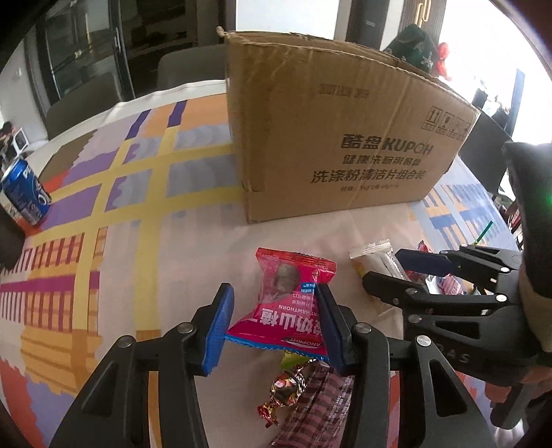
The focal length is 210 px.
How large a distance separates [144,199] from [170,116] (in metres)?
0.222

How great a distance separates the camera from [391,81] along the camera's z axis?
8.7 cm

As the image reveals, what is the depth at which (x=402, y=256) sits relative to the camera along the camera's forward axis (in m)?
0.158

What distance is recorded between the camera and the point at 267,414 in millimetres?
97

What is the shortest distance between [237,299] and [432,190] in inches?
11.76

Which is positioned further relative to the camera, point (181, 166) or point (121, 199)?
point (181, 166)

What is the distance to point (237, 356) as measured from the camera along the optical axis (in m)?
0.131

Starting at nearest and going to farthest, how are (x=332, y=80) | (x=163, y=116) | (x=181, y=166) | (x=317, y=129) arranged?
(x=332, y=80) < (x=317, y=129) < (x=181, y=166) < (x=163, y=116)

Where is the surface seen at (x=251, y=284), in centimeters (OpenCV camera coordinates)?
(-1.7, 3.9, 16.1)

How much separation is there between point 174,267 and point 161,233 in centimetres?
4.1

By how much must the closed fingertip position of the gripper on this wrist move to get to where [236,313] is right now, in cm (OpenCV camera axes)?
(-2.7, 2.4, 1.8)

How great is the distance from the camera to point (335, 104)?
0.332ft

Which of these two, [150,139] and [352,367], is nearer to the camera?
[352,367]

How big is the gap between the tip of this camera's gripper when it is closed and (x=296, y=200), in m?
0.078

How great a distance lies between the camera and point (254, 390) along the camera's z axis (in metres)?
0.117

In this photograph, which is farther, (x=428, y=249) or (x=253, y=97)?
(x=428, y=249)

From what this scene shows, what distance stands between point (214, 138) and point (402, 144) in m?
0.239

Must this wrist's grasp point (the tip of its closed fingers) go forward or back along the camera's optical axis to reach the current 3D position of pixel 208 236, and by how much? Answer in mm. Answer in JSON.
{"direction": "forward", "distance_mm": 52}

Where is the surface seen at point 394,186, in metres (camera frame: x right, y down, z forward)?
(0.121, -0.048, 0.184)

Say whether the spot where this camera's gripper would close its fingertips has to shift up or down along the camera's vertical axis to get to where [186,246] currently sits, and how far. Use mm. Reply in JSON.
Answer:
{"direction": "up", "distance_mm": 24}

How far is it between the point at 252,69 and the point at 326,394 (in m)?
0.195

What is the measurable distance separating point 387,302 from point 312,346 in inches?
2.42

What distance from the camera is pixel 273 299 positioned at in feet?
0.347

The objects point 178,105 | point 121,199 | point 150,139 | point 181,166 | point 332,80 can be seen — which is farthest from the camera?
point 178,105

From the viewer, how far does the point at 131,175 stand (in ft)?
0.743

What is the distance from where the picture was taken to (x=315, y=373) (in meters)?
0.122

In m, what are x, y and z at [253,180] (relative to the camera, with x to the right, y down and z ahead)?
(-0.014, -0.037, 0.143)
